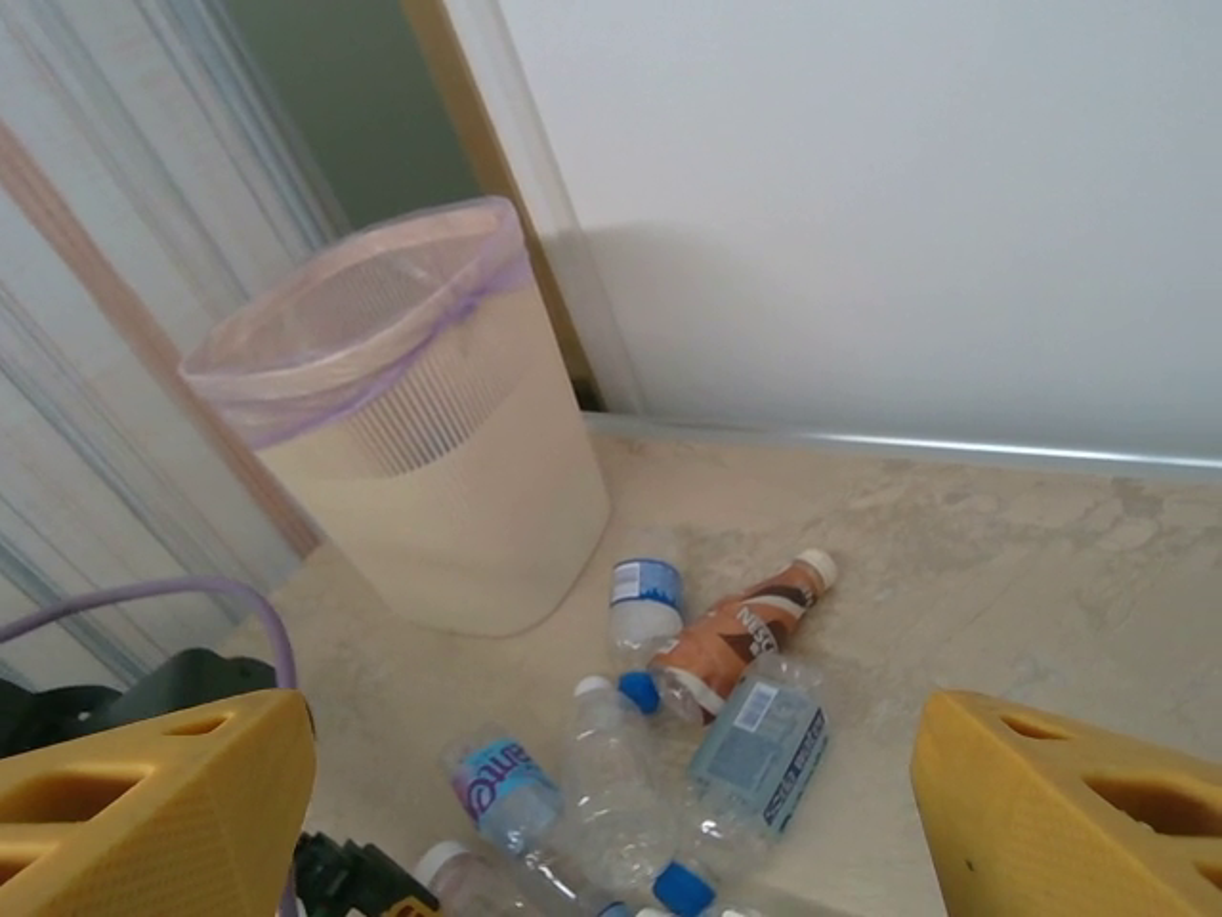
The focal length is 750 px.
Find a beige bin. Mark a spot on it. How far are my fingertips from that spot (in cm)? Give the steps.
Where the fingertips would meet: at (611, 725), depth ≈ 9.4 cm
Beige bin: at (396, 383), depth ≈ 49.4 cm
Forward = object depth - fingertip depth = 49.4 - 9.4 = 40.0 cm
Right of the fingertips ≈ -13.9 cm
Down from the fingertips ≈ -8.0 cm
Straight-line distance = √(forward² + right² + down²) = √(40.0² + (-13.9)² + (-8.0)²) = 43.1 cm
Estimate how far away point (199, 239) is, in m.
0.807
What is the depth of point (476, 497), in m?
0.566
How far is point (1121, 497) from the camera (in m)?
0.557
